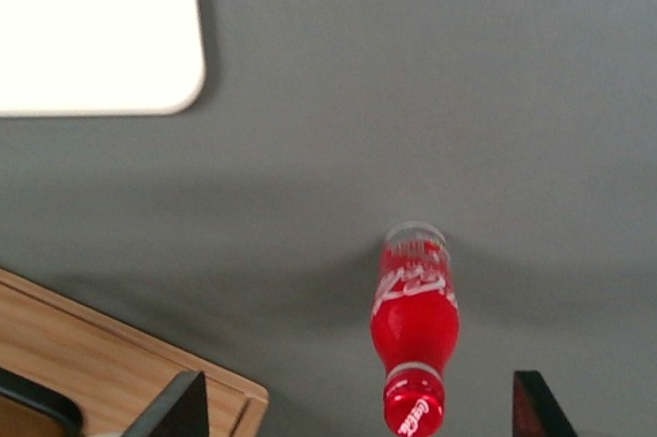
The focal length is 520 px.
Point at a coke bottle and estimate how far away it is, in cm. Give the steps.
Pixel: (414, 313)
Edges: (371, 331), (458, 331)
Size in the image = 458 - 371 = 87 px
Real size ≈ 4.8 cm
Distance = focal length × real size / size in the image = 520 × 4.8 / 87 = 28.7 cm
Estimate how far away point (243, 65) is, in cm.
36.6
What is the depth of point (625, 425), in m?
0.450
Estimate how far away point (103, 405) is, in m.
0.346
